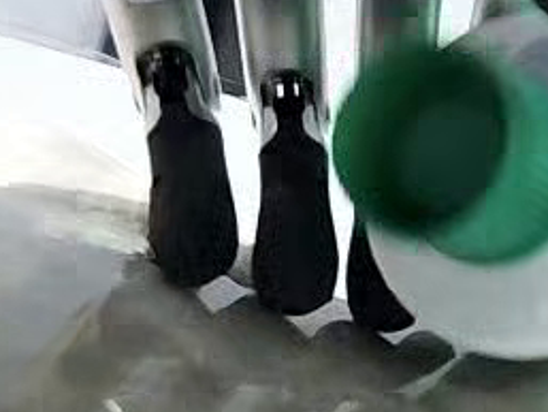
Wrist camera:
Q: Is the spot at pixel 346,182 located more distant from the camera compared to the spot at pixel 359,353? (yes/no)
A: No.
Q: Is the spot at pixel 82,370 located more distant from the camera compared to the spot at pixel 235,310? (yes/no)
A: No.
Q: Is the spot at pixel 404,291 located more distant from the camera compared to the spot at pixel 523,141? (yes/no)
A: Yes.
Q: What's the distance from my viewpoint to the spot at pixel 197,30, in cm?
A: 14.4 centimetres.
Q: Could you work out the distance between the spot at pixel 359,353 and the spot at pixel 235,310, in cm?
A: 3.1 centimetres.
